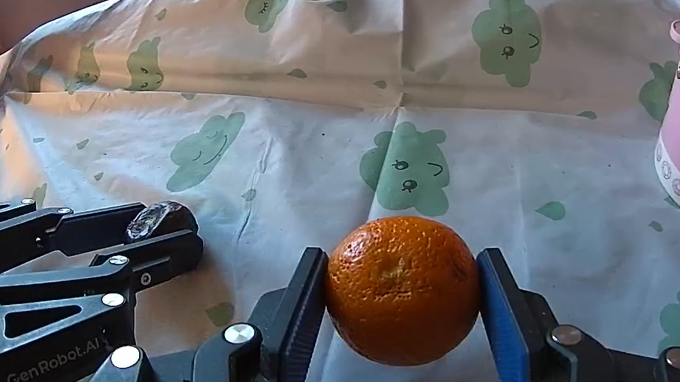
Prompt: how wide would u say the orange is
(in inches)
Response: 1.7 inches

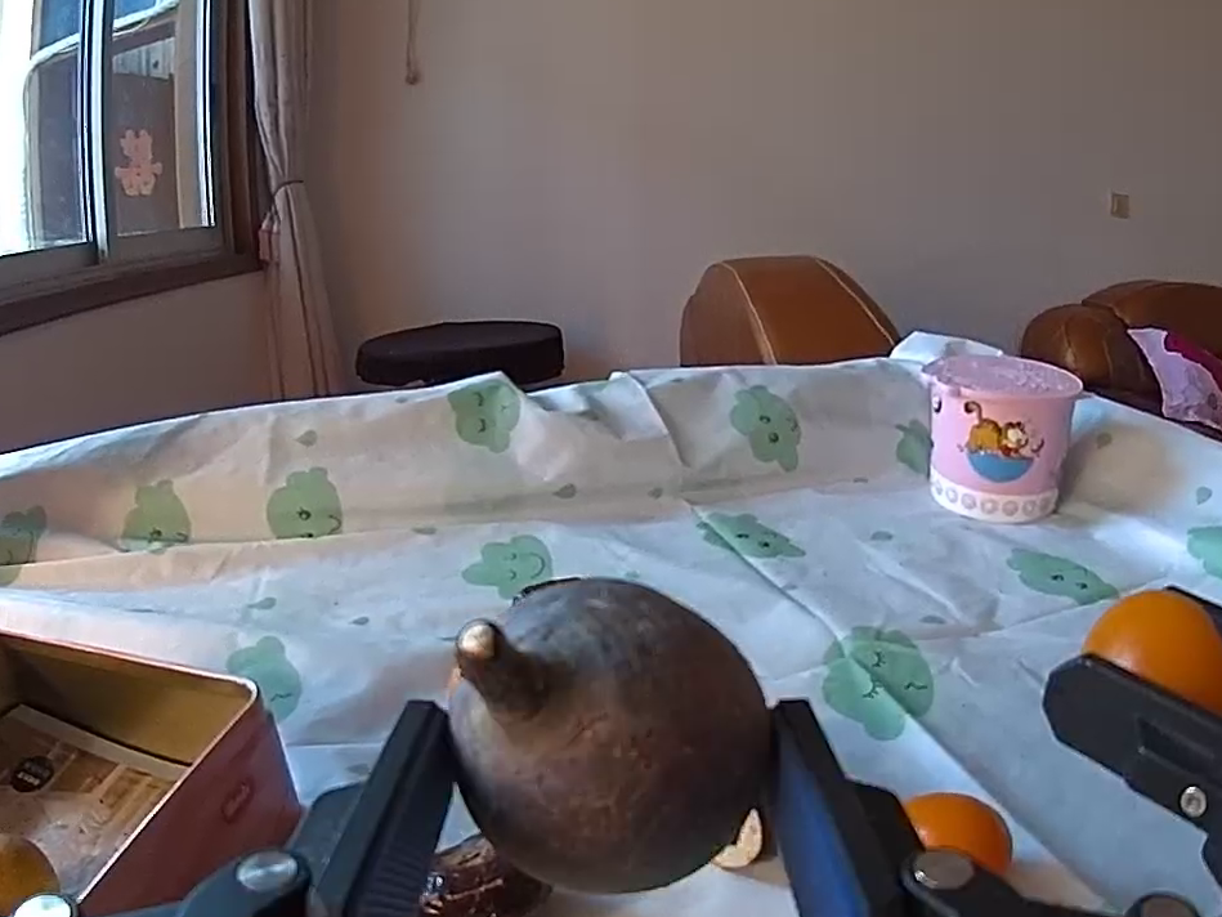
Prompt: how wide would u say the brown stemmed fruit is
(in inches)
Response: 1.7 inches

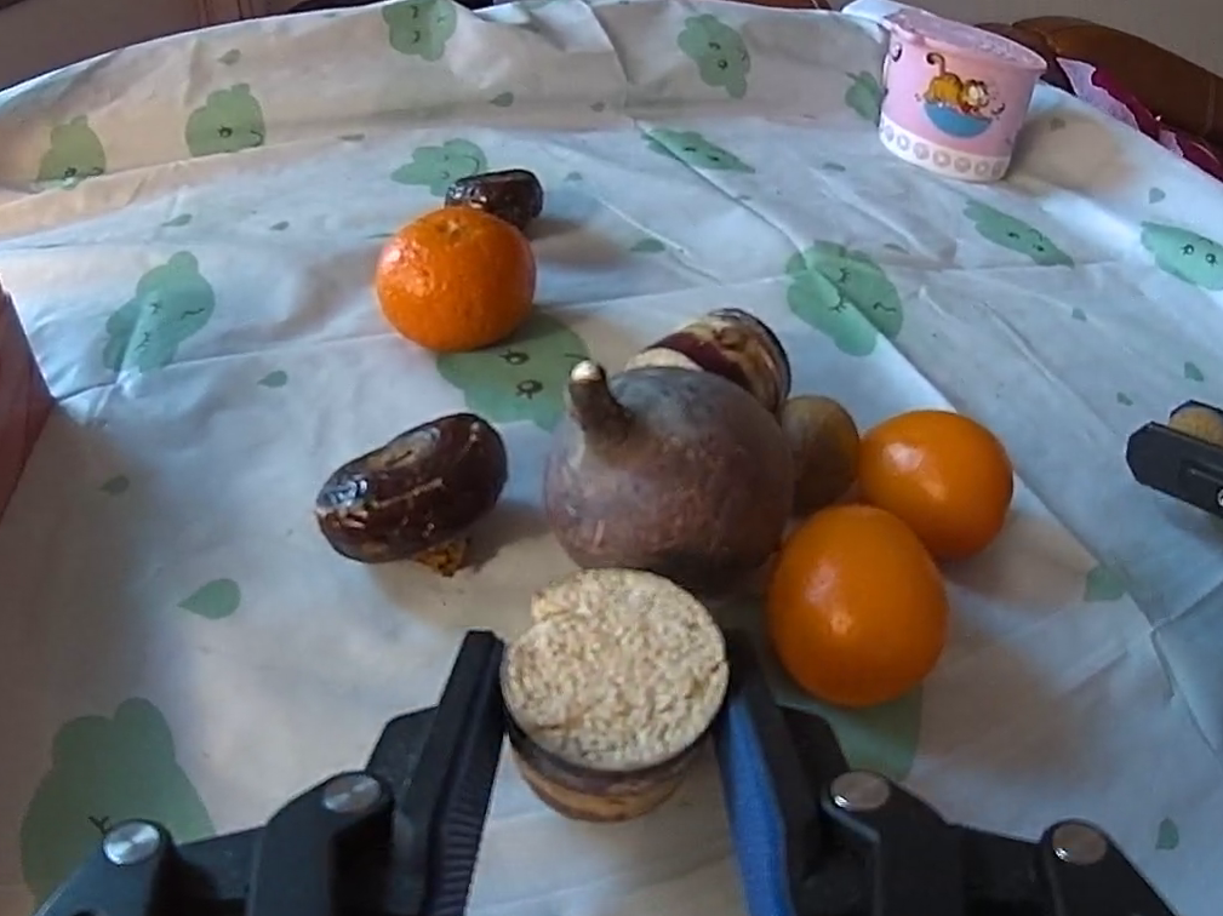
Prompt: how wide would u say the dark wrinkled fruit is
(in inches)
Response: 1.6 inches

